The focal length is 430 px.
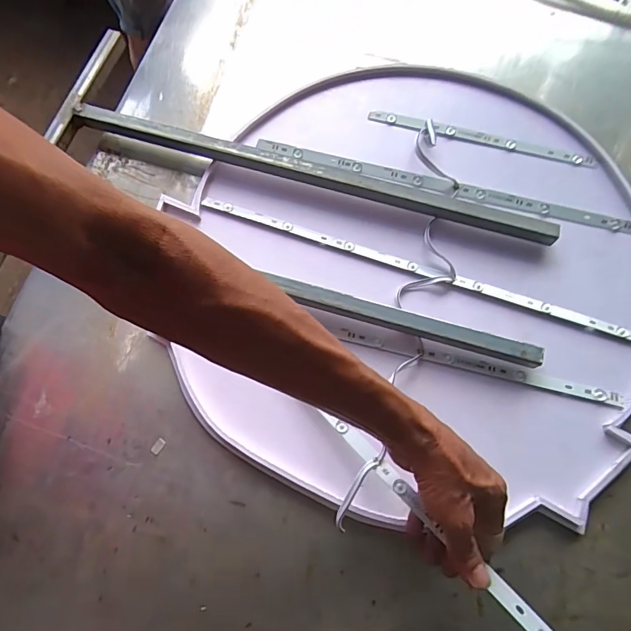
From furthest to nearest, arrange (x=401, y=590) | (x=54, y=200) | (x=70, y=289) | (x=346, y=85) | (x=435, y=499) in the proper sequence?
(x=346, y=85) > (x=70, y=289) > (x=401, y=590) > (x=435, y=499) > (x=54, y=200)

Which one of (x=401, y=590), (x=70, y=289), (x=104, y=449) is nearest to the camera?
(x=401, y=590)

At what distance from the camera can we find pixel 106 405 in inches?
18.43

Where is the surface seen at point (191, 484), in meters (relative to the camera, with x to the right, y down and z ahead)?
(-0.126, 0.172, 0.442)

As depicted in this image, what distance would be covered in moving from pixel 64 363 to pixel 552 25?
0.80 meters

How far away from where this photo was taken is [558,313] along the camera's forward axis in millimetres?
481

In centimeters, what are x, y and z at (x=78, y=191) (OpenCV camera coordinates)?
(-12.2, -6.4, 22.3)

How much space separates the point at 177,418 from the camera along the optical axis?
0.46 metres

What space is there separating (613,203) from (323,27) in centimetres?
87.8

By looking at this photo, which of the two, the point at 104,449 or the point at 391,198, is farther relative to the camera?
the point at 391,198

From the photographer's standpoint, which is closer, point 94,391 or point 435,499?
point 435,499

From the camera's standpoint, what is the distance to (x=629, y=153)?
0.59 meters

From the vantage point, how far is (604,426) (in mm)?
445

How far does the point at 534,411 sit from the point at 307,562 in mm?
276

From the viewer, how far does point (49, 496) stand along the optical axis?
0.44 metres

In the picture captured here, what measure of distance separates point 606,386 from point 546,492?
0.13 metres

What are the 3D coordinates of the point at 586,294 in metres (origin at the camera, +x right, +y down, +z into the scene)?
(0.312, -0.025, 0.502)

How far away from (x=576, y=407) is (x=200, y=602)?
1.379 feet

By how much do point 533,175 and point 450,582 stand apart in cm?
47.3

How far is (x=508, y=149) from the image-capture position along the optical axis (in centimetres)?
54.2

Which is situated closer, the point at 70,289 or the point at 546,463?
the point at 546,463

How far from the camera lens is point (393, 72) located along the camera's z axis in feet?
1.90

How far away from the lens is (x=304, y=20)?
1.07m
